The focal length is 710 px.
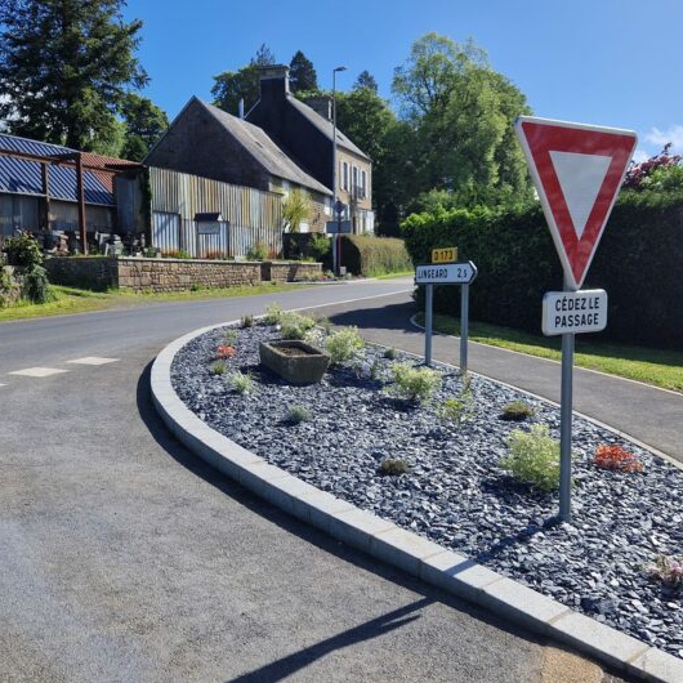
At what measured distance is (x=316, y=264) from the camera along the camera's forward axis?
37.7 m

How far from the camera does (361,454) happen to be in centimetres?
580

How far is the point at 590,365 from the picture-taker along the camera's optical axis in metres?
12.0

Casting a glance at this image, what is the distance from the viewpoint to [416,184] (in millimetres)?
59399

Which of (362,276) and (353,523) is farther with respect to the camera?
(362,276)

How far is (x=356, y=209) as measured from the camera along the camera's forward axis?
5799 centimetres

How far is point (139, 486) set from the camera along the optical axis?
5140 mm

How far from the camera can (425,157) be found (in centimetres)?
5723

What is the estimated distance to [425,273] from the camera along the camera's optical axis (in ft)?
29.8

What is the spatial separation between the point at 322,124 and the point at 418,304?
3774 centimetres

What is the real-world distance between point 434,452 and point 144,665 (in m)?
3.48

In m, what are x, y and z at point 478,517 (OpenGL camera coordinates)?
(0.89, -1.14, -4.54)

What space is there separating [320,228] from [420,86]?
18434 millimetres

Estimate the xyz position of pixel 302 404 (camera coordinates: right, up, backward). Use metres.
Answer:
(-0.41, -0.66, -7.39)

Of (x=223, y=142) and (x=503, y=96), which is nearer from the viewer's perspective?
(x=223, y=142)

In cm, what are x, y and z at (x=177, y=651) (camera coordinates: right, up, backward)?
(-71, -134, -301)

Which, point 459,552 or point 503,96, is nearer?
point 459,552

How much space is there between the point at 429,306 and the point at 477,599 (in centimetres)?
653

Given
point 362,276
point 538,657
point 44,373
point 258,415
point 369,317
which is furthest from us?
point 362,276

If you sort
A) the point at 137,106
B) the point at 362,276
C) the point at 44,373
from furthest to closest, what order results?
1. the point at 137,106
2. the point at 362,276
3. the point at 44,373

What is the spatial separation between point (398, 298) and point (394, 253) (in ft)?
85.2

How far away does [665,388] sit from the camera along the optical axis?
10.1 metres

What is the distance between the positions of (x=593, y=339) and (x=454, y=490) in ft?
40.7
